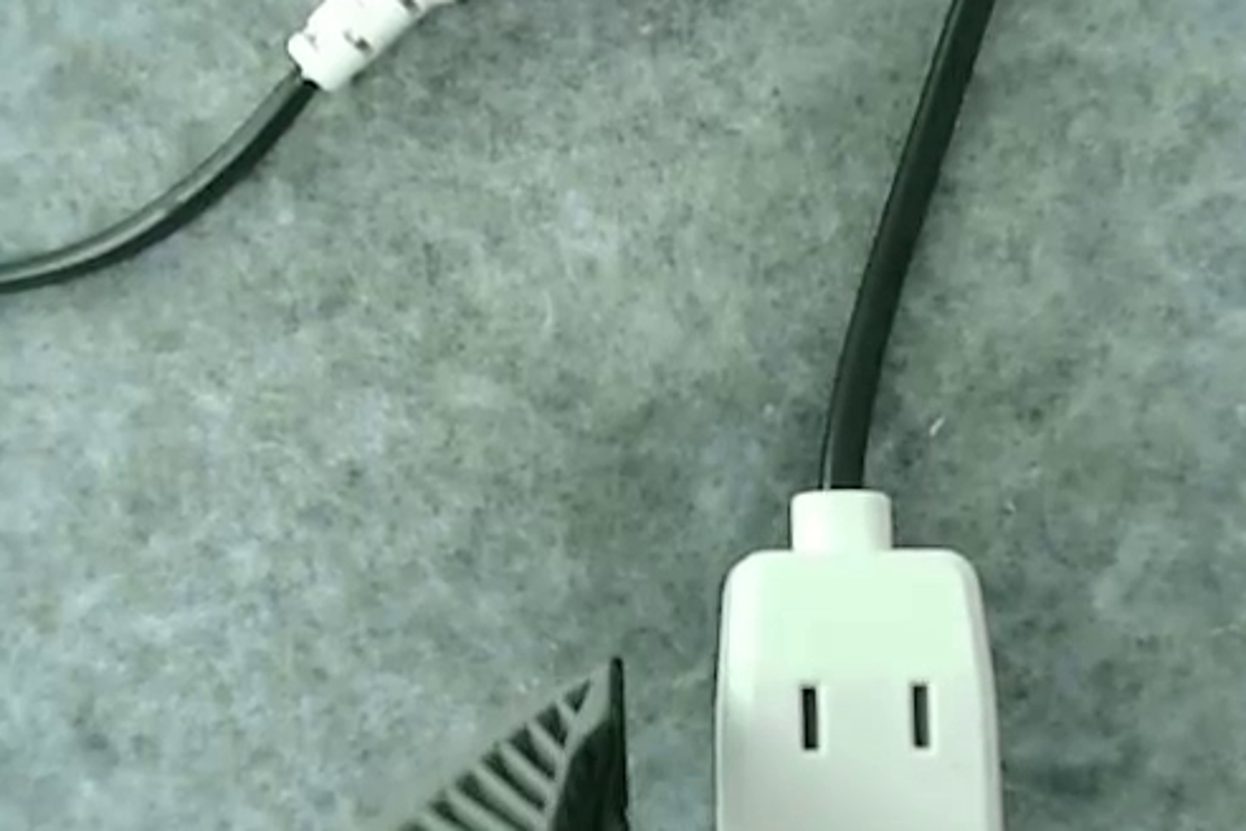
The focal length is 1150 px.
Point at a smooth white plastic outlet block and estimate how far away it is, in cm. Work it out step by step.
Position in the image: (857, 776)
Opposite edges: (714, 758), (998, 753)
Size in the image = √((998 - 714)² + (758 - 753)²) = 284 px
Actual size ≈ 2.7 cm
Depth = focal length × actual size / size in the image = 1150 × 2.7 / 284 = 10.9 cm
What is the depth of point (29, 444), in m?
0.130
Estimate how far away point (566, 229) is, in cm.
12.7
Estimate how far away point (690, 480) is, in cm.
13.2
